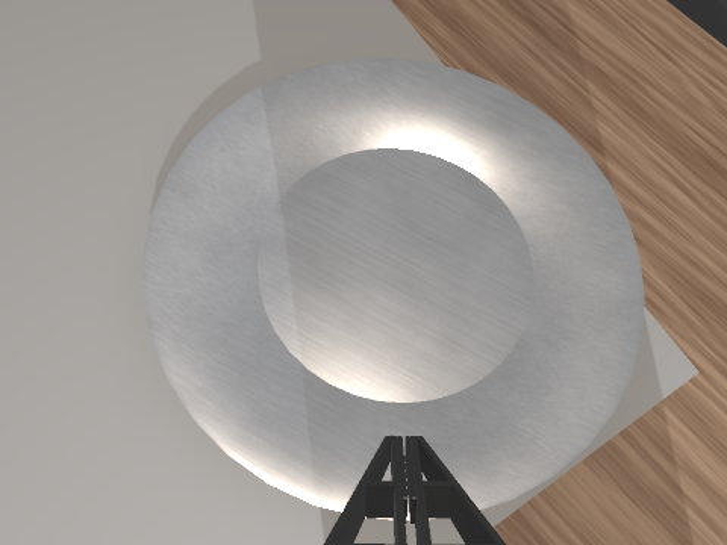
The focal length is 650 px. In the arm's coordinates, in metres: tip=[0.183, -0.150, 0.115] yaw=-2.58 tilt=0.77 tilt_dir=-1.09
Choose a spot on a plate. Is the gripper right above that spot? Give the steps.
Plate: at (393, 280)
Going straight down, the gripper lands at: (362, 493)
Offset right in the image ≈ 0.015 m
Offset up in the image ≈ 0.101 m
Image right, in the arm's axes = (cos(yaw), sin(yaw)) = (cos(-2.58), sin(-2.58)) = (-0.846, -0.533)
Image up, in the arm's axes = (-sin(yaw), cos(yaw)) = (0.533, -0.846)
Move = offset right × image right + offset up × image up = 0.015 × (-0.846, -0.533) + 0.101 × (0.533, -0.846) = (0.041, -0.093) m
Goal = tip + move = (0.183, -0.150) + (0.041, -0.093) = (0.224, -0.243) m
Length of the move = √(0.041² + (-0.093)²) = 0.102 m
Lined up (within 0.02 m)? 0.102 ≥ 0.02, so no
